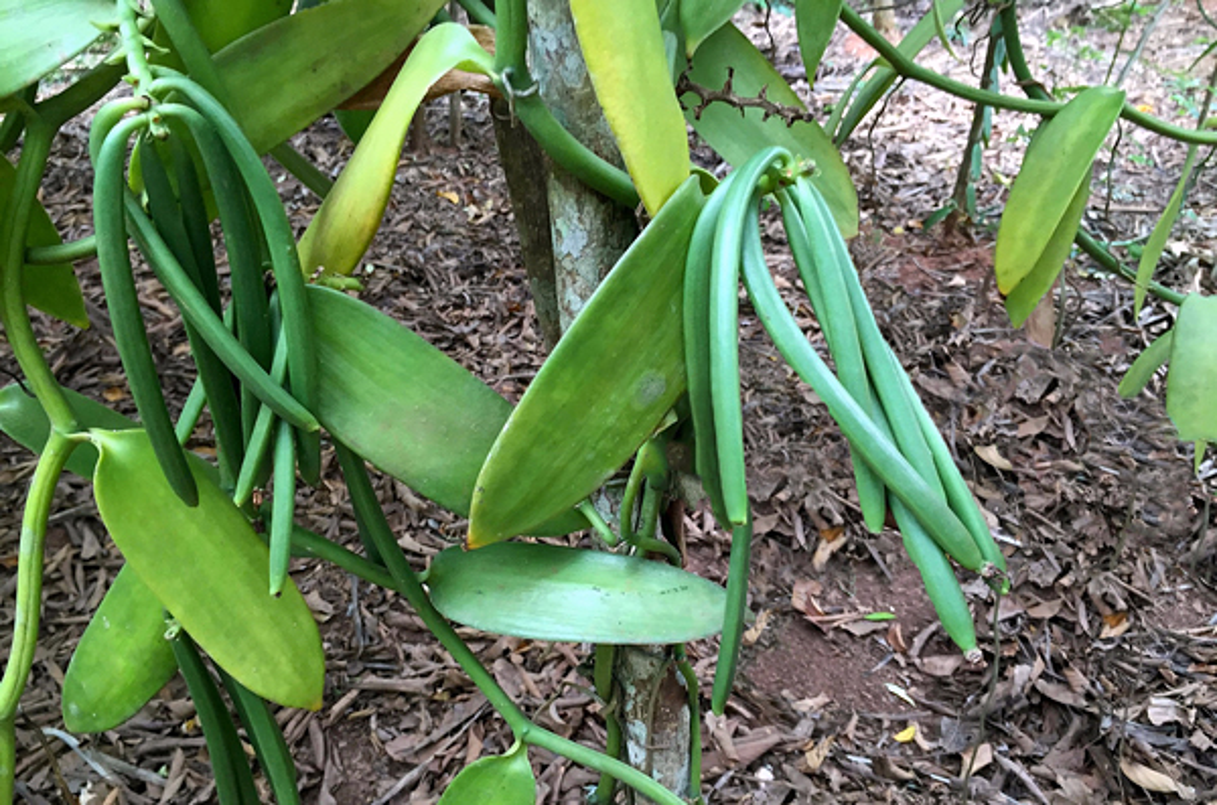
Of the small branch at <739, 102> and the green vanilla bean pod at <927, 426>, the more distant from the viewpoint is the small branch.
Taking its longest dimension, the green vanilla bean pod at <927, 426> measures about 17 centimetres.
